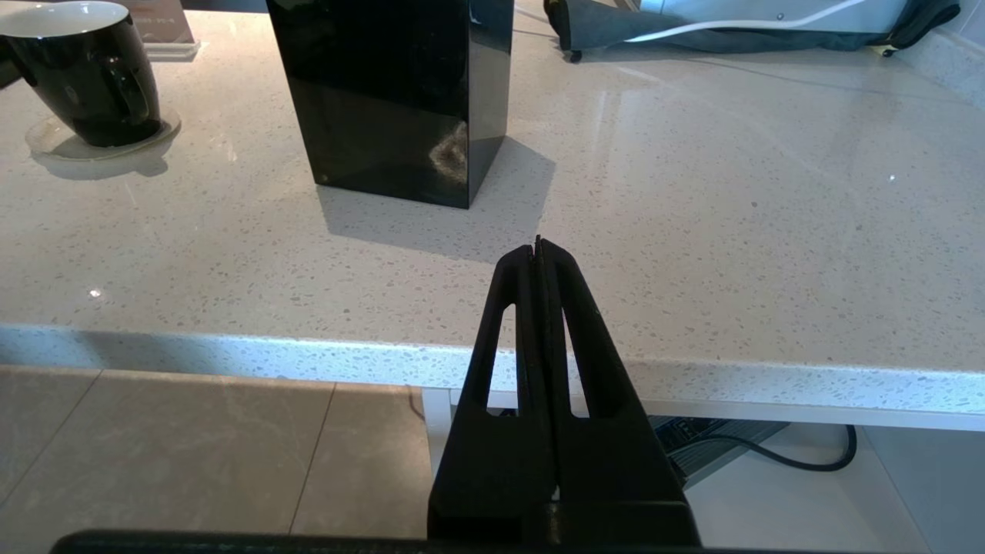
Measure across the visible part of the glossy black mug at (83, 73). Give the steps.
Actual span ≈ 8.6 cm
Endpoints: (35, 91), (144, 52)
Span in pixels = √((144 − 35)² + (91 − 52)²) = 116 px
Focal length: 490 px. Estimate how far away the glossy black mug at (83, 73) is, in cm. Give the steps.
Distance = focal length × actual span ÷ span in pixels = 490 × 8.6 ÷ 116 = 36.3 cm
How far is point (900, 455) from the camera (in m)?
1.008
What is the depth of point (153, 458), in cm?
109.1
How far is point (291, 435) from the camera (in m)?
1.131
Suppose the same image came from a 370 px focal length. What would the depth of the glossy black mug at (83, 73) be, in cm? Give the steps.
Distance = focal length × actual span ÷ span in pixels = 370 × 8.6 ÷ 116 = 27.4 cm
